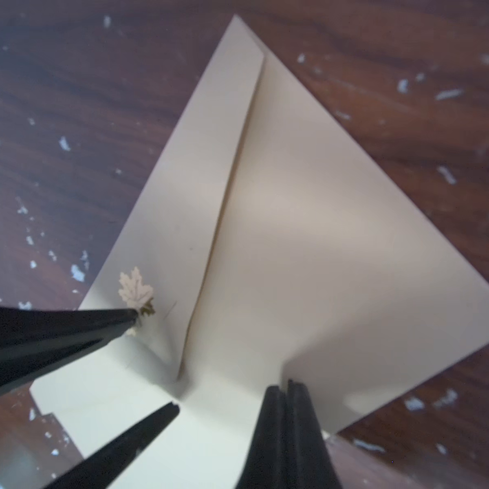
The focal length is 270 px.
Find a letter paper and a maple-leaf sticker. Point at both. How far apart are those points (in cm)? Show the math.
Letter paper: at (212, 443), depth: about 11.9 cm
Maple-leaf sticker: at (135, 293), depth: about 12.6 cm
Difference across the image: about 7.0 cm
Depth difference = 12.6 - 11.9 = 0.7 cm
Total distance = sqrt(difference across the image^2 + depth difference^2) = sqrt(7.0^2 + 0.7^2) = 7.0 cm
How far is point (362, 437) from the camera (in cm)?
9.6
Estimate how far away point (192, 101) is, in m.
0.101
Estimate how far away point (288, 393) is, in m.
0.096
